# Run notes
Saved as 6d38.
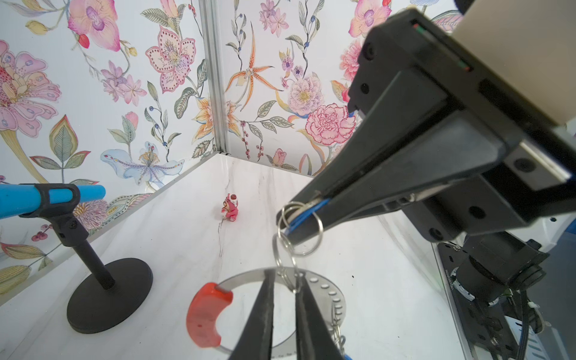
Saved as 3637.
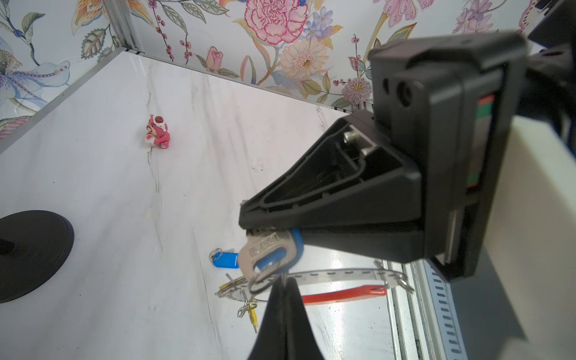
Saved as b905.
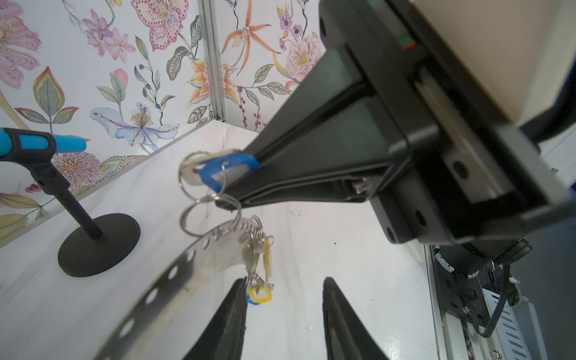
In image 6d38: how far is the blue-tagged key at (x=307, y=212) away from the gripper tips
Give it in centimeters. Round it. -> Approx. 4 centimetres.
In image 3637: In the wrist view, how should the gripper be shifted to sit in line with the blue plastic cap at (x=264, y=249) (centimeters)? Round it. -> Left by 1 centimetre, up by 2 centimetres.
